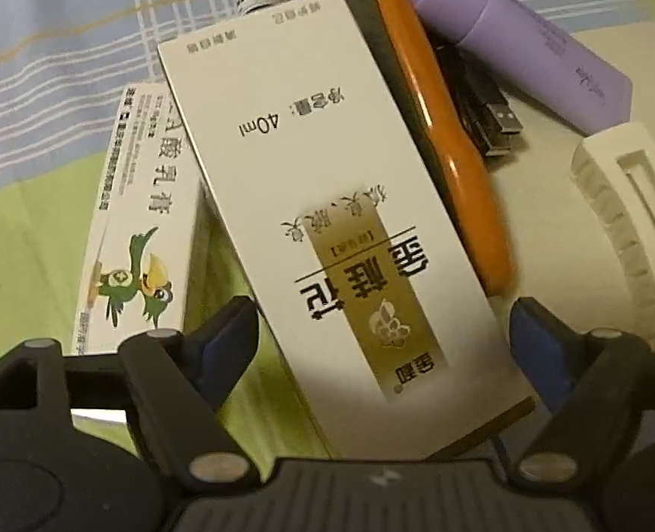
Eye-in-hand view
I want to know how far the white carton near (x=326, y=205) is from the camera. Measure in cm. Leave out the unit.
14.8
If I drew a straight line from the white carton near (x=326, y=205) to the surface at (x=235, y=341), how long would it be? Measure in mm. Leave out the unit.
44
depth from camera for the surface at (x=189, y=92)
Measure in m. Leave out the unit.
0.146
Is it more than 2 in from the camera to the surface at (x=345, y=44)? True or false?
true
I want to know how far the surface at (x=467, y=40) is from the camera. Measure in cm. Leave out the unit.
18.9
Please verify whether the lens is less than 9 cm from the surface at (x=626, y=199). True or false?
false
